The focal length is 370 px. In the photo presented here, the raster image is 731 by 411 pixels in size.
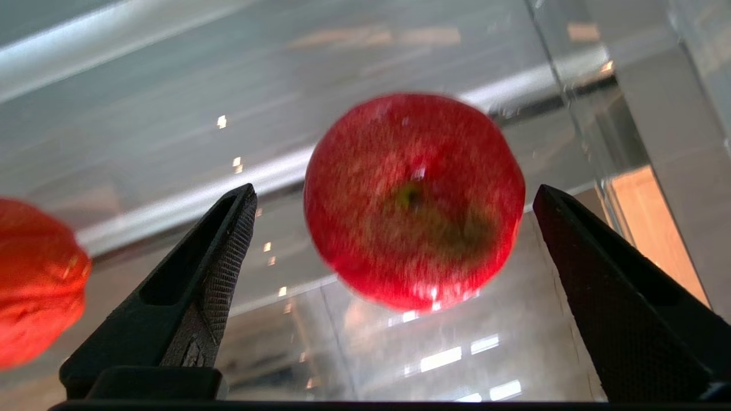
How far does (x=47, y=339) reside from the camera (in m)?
0.176

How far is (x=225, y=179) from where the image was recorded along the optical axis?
0.207 m

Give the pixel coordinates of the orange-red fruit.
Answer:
(35, 279)
